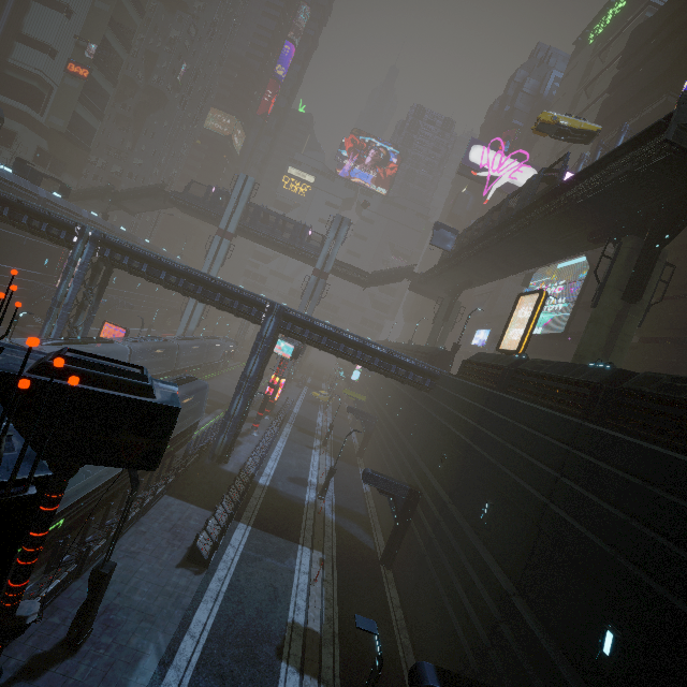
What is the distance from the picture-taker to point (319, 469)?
30422mm

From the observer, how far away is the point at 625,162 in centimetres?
1538

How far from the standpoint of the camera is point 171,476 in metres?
19.4

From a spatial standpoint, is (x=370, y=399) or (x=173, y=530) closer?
(x=173, y=530)

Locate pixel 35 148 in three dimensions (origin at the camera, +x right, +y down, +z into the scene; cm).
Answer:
(-4524, -2866, 5053)

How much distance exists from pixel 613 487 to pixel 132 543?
17.8 m

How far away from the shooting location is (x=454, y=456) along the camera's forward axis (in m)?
18.5

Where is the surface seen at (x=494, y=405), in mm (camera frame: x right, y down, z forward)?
(7169, 2934, 16328)

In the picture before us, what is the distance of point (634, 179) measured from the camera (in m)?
15.6

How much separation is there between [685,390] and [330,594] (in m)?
16.2

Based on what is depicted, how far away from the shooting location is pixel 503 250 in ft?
92.4

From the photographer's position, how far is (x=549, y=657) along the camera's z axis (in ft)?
29.6

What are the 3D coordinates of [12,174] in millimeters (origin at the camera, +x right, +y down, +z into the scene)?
(-29675, -15150, 30781)

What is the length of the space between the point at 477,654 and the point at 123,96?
9399cm

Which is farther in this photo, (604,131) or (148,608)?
(604,131)

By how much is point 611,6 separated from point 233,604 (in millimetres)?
96655

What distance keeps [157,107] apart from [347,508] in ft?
266

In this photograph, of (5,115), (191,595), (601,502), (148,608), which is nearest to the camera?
(601,502)

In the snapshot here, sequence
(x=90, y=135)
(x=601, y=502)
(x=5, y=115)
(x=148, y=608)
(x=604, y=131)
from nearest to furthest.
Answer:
(x=601, y=502)
(x=148, y=608)
(x=604, y=131)
(x=5, y=115)
(x=90, y=135)

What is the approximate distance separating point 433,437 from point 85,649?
18.4 meters

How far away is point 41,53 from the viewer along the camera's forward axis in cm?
4722

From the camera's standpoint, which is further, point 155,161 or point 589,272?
point 155,161

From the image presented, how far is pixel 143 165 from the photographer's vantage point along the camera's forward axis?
67.8 m
